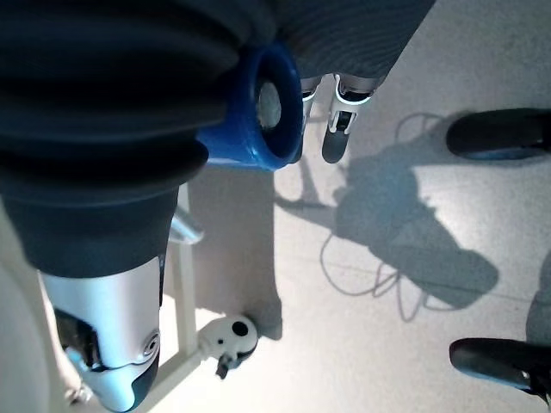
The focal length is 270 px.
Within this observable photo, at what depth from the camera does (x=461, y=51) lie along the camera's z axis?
0.399 m

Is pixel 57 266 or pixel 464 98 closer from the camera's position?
pixel 57 266

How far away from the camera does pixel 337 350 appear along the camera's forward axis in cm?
58.4

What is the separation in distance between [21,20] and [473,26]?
0.542 m

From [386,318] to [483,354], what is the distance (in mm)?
151

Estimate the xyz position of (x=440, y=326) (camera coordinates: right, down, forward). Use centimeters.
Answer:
(31.8, 19.1, 48.7)

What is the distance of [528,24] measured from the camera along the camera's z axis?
355 mm

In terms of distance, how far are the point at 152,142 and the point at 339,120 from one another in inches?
4.69

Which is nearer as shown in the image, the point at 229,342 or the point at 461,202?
the point at 461,202

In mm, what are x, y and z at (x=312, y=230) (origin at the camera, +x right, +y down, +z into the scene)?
(102, 21, 557)

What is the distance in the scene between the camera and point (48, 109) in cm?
4.8

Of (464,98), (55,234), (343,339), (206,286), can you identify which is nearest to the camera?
(55,234)

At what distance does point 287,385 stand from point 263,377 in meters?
0.068

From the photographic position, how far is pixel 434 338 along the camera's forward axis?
1.625 feet

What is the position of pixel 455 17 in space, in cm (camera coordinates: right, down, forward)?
(28.0, -29.4, 39.1)

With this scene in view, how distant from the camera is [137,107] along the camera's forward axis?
5.3 cm

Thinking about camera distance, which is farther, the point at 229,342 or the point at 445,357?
the point at 229,342

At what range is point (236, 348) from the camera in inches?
24.13

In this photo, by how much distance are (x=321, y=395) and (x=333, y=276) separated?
29.6cm

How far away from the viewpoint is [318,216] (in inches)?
21.51

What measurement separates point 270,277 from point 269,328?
0.135 m

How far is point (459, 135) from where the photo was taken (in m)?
0.419

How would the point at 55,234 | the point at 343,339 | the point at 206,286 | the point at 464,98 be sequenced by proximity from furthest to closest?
1. the point at 206,286
2. the point at 343,339
3. the point at 464,98
4. the point at 55,234
